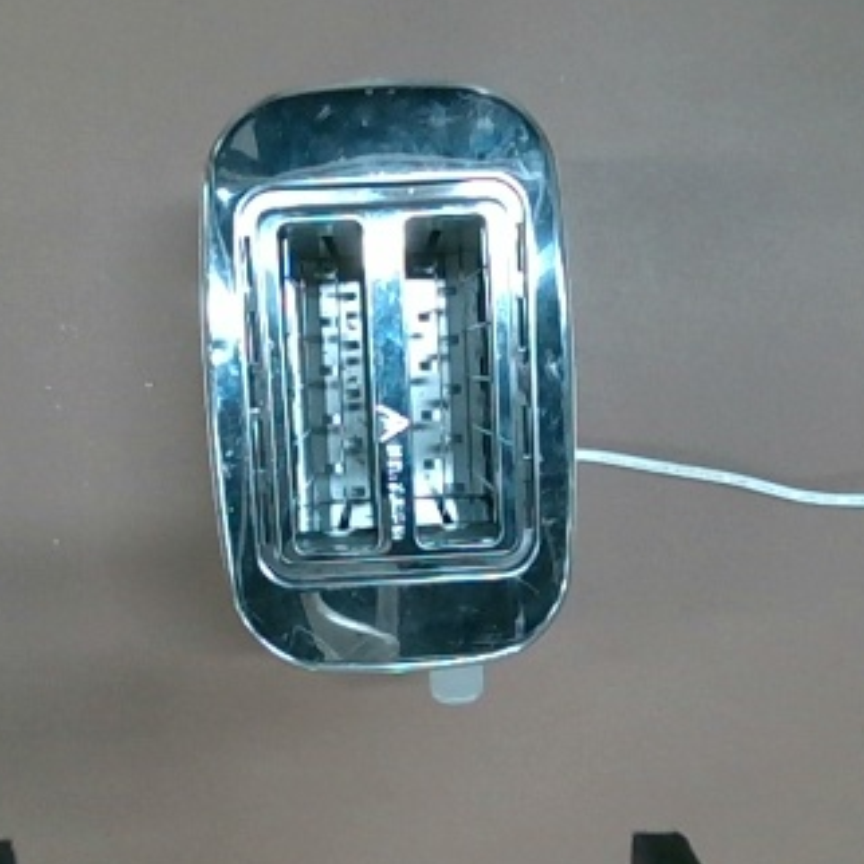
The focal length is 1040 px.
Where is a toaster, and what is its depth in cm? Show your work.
Position in the image: (385, 374)
Edge pixels: (364, 86), (414, 669)
Size in the image = sqrt((414 - 364)^2 + (669 - 86)^2) = 585 px
True size: about 24.4 cm
Depth = focal length * true size / size in the image = 1040 * 24.4 / 585 = 43.4 cm
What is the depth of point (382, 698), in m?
0.632
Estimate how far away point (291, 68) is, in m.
0.592
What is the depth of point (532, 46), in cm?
59.2
